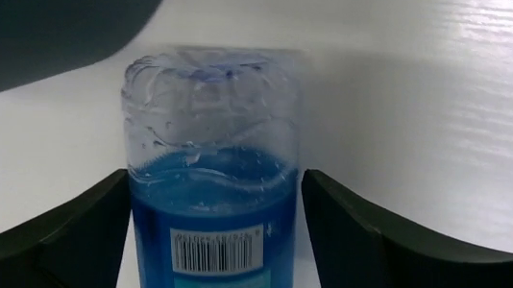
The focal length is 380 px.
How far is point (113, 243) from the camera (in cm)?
12.1
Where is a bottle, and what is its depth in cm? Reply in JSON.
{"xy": [216, 272], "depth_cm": 12.2}
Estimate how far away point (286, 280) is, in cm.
14.2
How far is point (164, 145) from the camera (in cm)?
13.0
